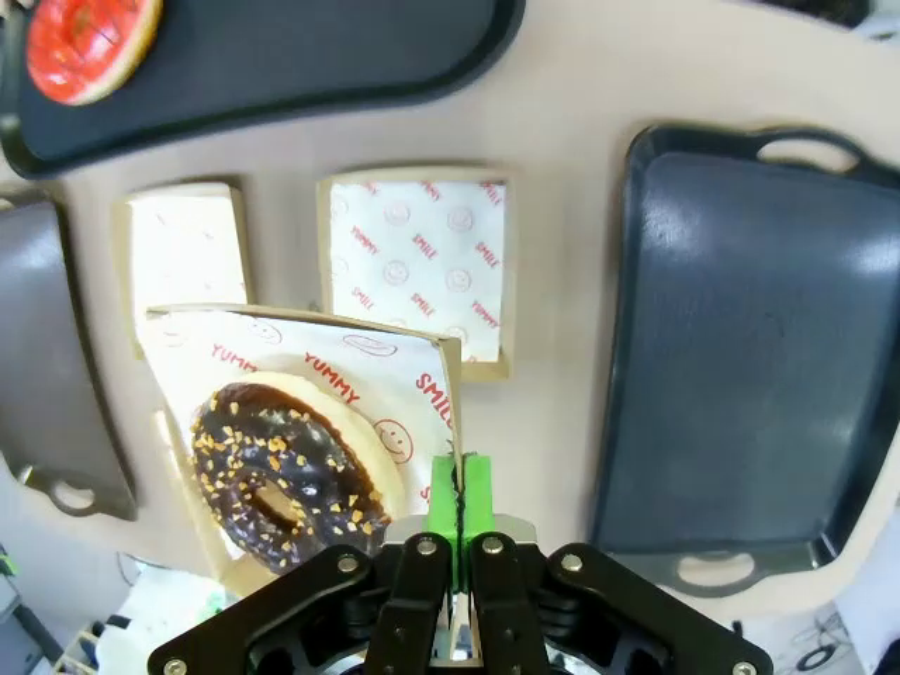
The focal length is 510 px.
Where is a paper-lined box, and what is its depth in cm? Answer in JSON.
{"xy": [416, 239], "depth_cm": 35.4}
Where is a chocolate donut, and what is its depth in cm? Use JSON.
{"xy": [273, 442], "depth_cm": 15.5}
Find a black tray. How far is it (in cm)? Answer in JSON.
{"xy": [754, 404], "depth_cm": 36.3}
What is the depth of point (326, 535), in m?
0.166
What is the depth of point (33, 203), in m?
0.378
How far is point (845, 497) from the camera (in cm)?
37.9
